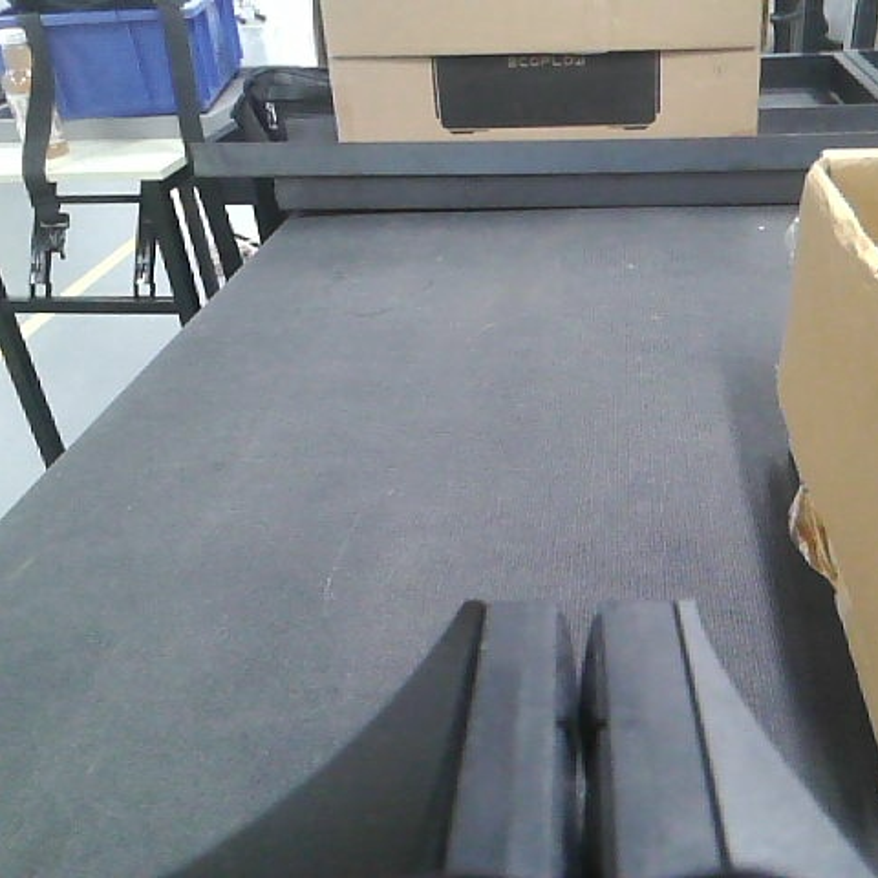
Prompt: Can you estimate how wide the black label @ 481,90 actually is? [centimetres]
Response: 7.2 cm

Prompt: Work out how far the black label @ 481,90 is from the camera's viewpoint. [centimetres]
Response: 100.2 cm

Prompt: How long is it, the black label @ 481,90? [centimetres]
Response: 24.5 cm

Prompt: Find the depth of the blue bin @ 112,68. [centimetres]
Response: 154.4 cm

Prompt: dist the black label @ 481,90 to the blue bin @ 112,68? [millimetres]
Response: 893 mm

